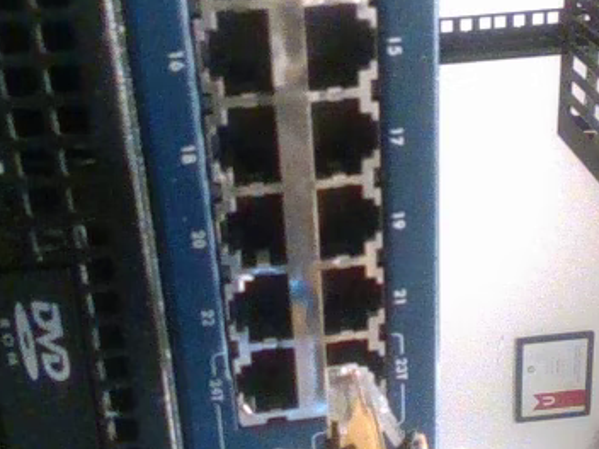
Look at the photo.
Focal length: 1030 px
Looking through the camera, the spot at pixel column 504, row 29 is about 90.1 cm away.
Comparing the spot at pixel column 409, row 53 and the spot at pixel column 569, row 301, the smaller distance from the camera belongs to the spot at pixel column 409, row 53.
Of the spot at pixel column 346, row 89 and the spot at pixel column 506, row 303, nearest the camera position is the spot at pixel column 346, row 89.
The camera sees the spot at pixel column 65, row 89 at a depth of 13.5 cm.
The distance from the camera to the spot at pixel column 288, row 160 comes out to 15.4 cm.
